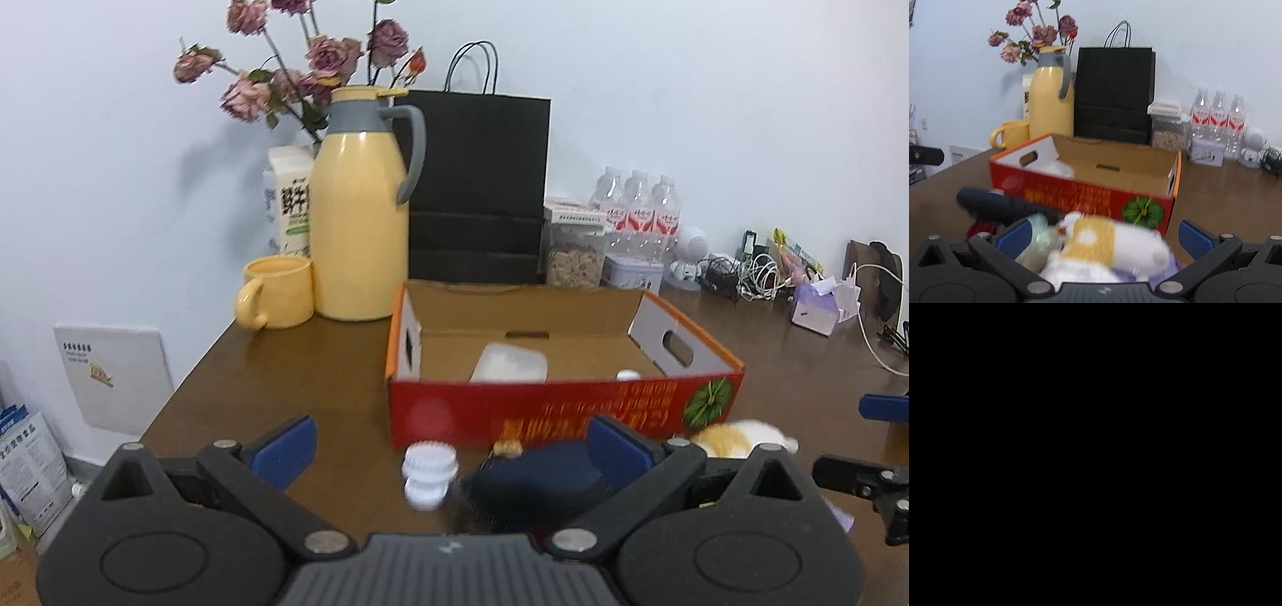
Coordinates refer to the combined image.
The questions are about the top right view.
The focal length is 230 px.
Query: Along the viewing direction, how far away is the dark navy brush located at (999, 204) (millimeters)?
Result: About 254 millimeters
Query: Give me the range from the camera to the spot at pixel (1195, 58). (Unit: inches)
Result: About 26.2 inches
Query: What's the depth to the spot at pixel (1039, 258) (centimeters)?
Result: About 21.8 centimeters
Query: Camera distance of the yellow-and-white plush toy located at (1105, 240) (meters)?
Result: About 0.219 meters
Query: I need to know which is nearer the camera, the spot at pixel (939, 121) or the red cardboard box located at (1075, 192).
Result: The red cardboard box located at (1075, 192)
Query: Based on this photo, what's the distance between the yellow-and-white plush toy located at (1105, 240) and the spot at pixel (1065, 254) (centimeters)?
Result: About 4.4 centimeters
